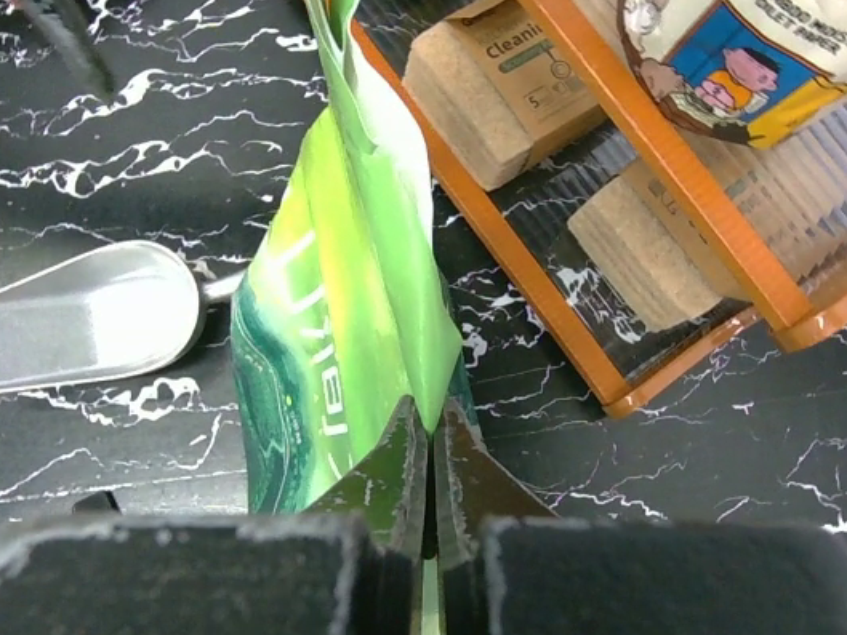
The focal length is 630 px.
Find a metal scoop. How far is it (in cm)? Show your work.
Location: (116, 312)
Opposite edges: (94, 252), (115, 378)
Apparent span = √((115 - 94)² + (378 - 252)²) = 128 px
Actual span ≈ 7.9 cm
Distance = focal length × actual span / apparent span = 630 × 7.9 / 128 = 38.9 cm
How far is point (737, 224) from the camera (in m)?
0.29
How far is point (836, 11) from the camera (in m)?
0.21
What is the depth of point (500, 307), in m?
0.43
